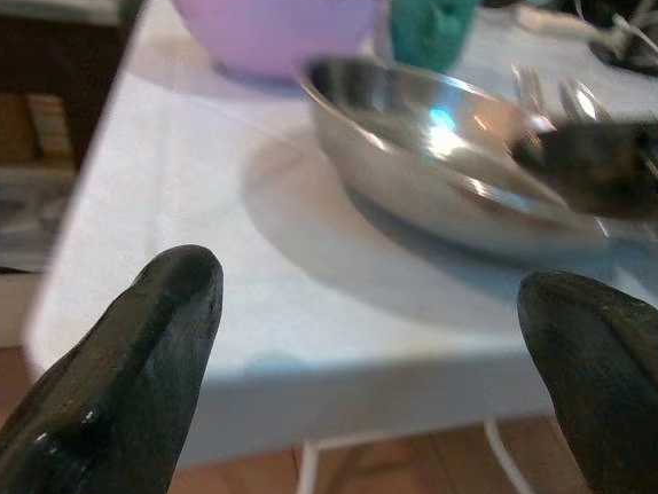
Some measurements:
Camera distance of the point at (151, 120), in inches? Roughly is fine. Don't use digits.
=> Ten inches
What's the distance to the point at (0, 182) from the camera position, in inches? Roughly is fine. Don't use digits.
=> Thirty-eight inches
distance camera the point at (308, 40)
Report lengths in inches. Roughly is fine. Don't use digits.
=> Eleven inches
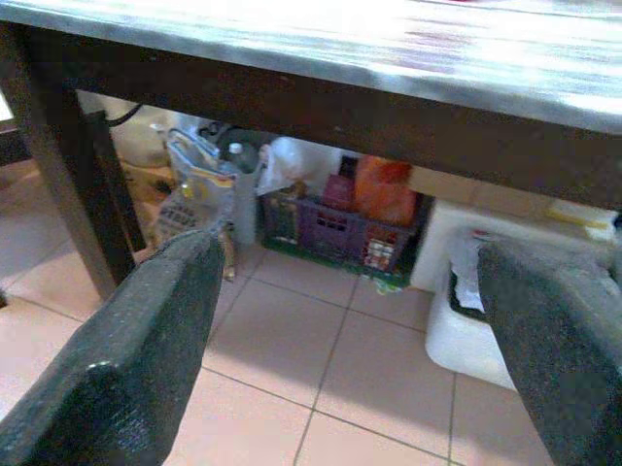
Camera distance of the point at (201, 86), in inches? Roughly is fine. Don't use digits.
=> Sixteen inches
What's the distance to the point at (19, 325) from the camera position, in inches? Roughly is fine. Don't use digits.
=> Thirty-seven inches
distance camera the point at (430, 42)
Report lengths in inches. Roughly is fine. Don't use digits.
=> Fourteen inches
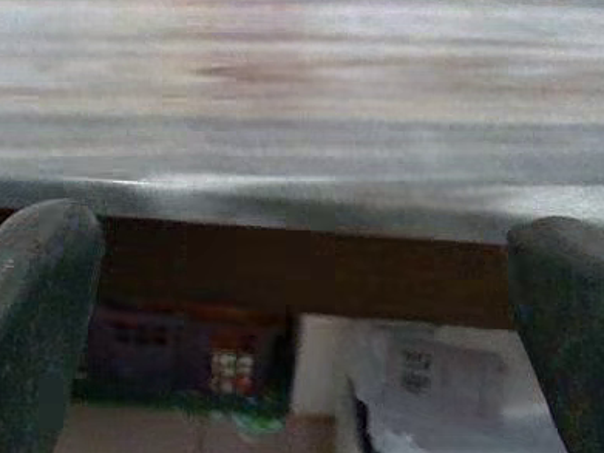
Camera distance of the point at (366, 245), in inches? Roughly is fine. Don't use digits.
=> Ten inches
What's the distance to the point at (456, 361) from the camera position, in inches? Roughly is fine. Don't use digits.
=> Thirty-two inches
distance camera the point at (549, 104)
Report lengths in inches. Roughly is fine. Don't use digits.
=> Thirteen inches
